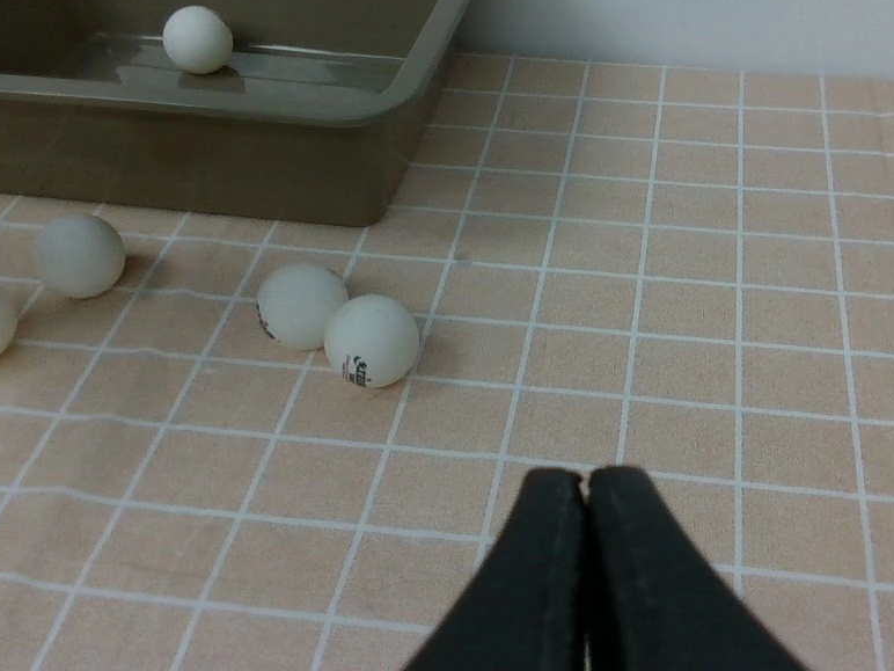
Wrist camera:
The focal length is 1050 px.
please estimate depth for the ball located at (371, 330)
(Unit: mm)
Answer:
approx. 440 millimetres
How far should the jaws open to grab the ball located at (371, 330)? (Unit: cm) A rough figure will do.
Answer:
approx. 4 centimetres
